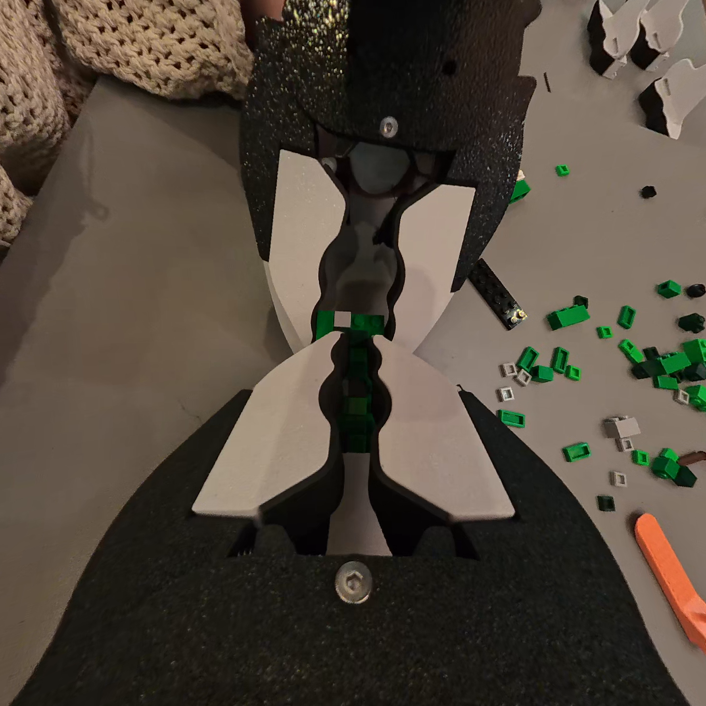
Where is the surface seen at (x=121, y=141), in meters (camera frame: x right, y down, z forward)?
(-0.130, -0.119, 0.186)

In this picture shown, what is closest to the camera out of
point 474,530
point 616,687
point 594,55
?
point 616,687

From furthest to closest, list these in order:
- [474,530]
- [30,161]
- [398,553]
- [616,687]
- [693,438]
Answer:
1. [693,438]
2. [30,161]
3. [398,553]
4. [474,530]
5. [616,687]

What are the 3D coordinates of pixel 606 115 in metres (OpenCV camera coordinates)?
(0.221, -0.205, 0.280)

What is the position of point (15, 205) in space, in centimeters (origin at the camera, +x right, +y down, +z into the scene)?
(-15.7, -6.8, 15.4)

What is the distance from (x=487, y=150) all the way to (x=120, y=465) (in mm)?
195

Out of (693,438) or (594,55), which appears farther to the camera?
(594,55)

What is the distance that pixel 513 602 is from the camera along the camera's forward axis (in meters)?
0.046

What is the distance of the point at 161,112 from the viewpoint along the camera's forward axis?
0.196 meters

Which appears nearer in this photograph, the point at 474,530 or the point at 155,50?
the point at 474,530

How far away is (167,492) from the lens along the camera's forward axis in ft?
0.216

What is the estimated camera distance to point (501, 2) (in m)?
0.093

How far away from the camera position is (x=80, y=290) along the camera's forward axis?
6.29 inches

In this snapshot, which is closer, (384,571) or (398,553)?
(384,571)

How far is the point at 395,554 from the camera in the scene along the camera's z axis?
0.154 m

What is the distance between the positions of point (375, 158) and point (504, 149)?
49 millimetres

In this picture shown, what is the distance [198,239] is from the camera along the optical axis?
179 millimetres

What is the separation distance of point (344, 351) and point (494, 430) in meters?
0.063

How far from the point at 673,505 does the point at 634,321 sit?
0.394 feet

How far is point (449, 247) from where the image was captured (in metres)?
0.129

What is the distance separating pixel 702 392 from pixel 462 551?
25.7cm

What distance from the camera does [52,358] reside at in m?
0.149

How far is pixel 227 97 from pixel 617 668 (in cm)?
28.7
